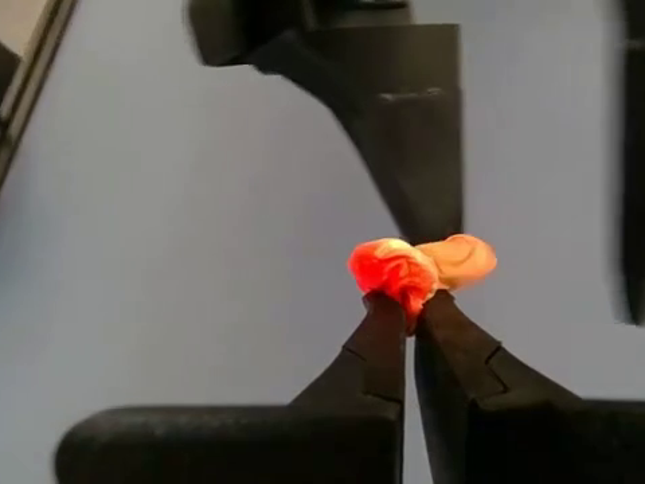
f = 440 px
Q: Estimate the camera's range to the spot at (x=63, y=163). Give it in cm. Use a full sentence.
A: The depth of the spot at (x=63, y=163) is 28.3 cm.
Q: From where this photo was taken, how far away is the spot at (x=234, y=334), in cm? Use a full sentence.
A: The camera is separated from the spot at (x=234, y=334) by 23.2 cm.
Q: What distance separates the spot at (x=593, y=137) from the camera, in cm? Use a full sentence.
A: Relative to the camera, the spot at (x=593, y=137) sits at a depth of 23.7 cm.
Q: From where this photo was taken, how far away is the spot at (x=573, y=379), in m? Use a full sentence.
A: Seen from the camera, the spot at (x=573, y=379) lies at a depth of 0.200 m.
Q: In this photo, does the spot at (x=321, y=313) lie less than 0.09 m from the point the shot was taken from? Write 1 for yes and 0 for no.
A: 0
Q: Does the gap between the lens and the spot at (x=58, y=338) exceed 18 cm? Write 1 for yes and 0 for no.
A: 1
